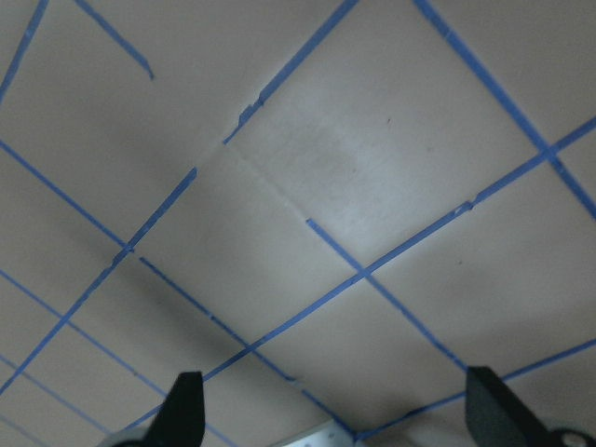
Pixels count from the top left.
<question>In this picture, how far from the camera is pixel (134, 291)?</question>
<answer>Around 66.6 centimeters</answer>
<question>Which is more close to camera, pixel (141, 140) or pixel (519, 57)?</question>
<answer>Pixel (519, 57)</answer>
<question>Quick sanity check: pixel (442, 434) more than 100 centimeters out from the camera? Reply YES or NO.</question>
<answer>NO</answer>
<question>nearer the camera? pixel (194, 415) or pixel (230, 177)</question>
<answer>Pixel (194, 415)</answer>
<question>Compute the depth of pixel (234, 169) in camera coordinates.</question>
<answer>Around 51.7 centimeters</answer>
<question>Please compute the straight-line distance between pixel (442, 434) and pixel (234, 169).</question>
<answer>Around 52.1 centimeters</answer>
